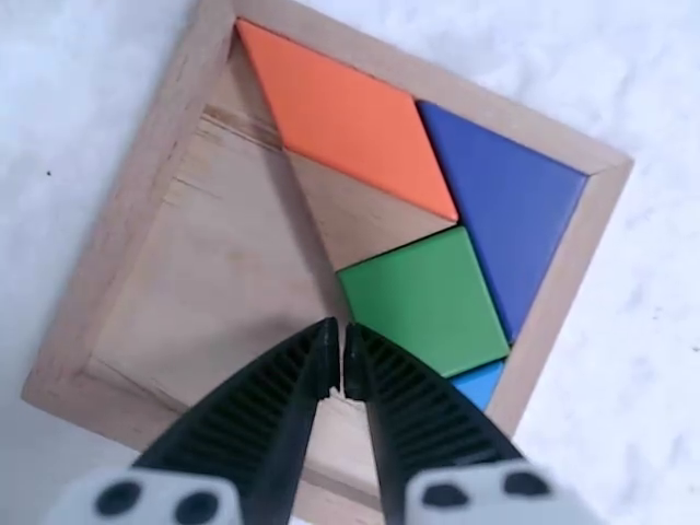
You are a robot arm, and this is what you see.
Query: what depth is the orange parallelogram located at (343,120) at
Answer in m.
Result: Seen from the camera, the orange parallelogram located at (343,120) lies at a depth of 0.127m.
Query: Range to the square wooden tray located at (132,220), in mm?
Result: From the viewpoint of this photo, the square wooden tray located at (132,220) is 130mm away.
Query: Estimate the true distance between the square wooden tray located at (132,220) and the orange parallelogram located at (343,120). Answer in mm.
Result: Measured in 3D, the distance from the square wooden tray located at (132,220) to the orange parallelogram located at (343,120) is 61mm.
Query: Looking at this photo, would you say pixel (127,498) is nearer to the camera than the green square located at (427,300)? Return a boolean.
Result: true
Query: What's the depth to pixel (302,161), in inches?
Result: Looking through the camera, pixel (302,161) is about 5.1in away.
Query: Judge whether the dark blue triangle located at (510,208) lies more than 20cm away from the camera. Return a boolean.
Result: false
